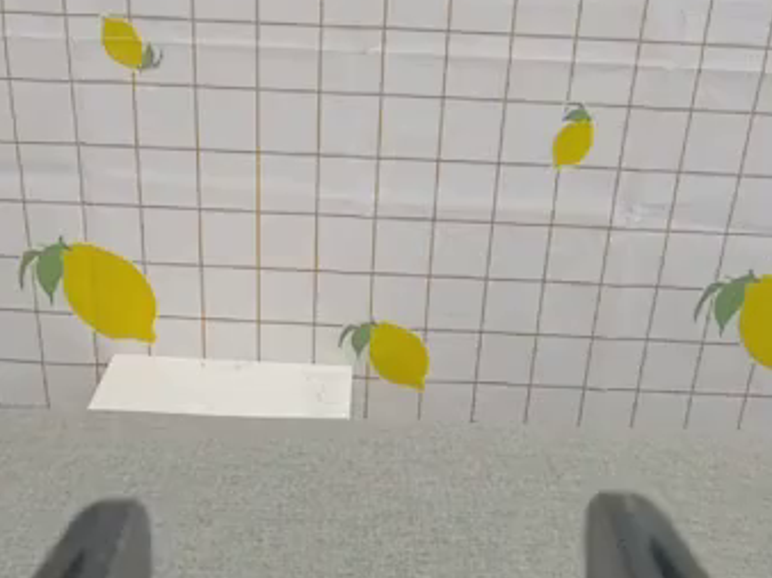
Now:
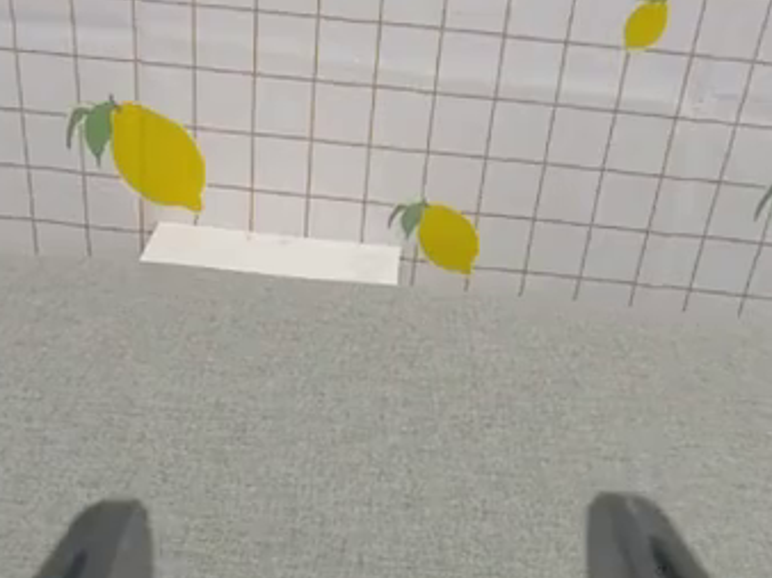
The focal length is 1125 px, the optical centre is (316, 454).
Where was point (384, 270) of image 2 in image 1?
[337, 391]
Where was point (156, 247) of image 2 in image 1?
[109, 383]
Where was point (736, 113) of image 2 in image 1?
[667, 220]
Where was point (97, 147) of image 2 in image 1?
[49, 286]
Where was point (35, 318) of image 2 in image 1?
out of view
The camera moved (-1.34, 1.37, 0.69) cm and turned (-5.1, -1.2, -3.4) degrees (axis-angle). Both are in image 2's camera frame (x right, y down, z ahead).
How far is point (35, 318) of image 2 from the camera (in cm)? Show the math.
Same point in image 1: out of view, so can't triangulate
Depth by eye ≈ 41.0 cm
